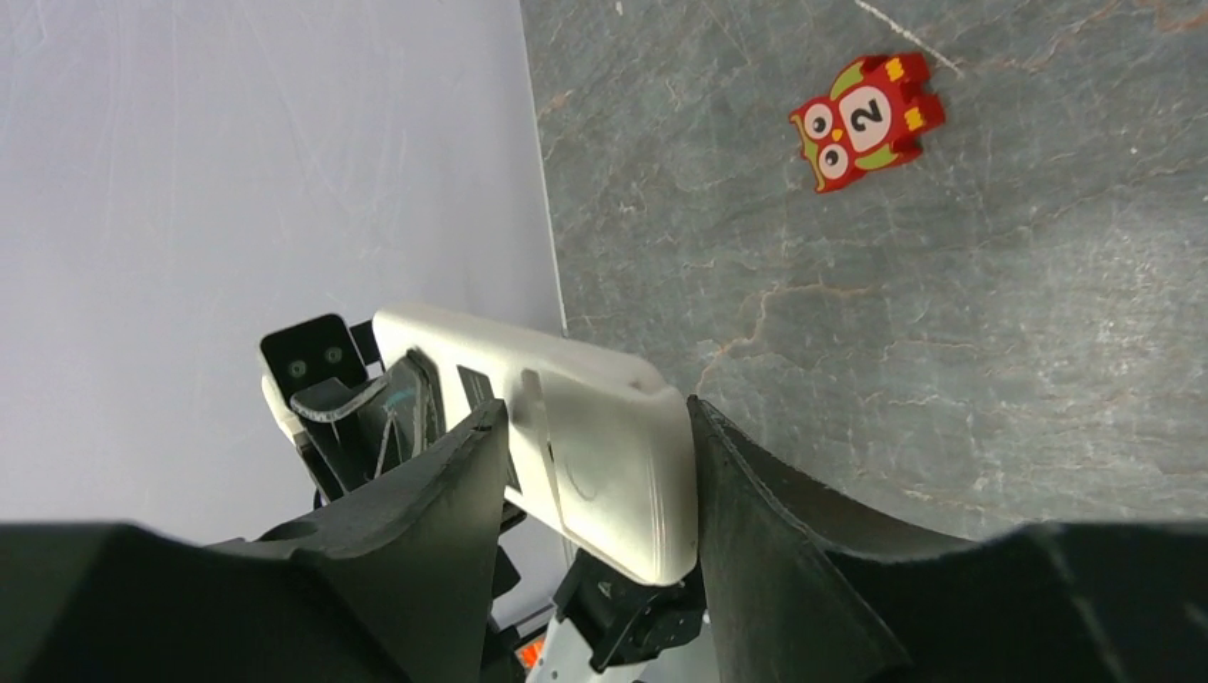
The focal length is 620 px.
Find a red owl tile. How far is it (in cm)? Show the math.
Pixel: (862, 124)
Edge pixels: (801, 142), (927, 93)
Size in the image = sqrt((927 - 801)^2 + (142 - 93)^2) = 135 px
Real size ≈ 6.6 cm
Depth = focal length * real size / size in the image = 620 * 6.6 / 135 = 30.3 cm
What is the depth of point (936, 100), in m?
0.288
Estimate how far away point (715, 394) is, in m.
0.484
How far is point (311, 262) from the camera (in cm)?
57.9
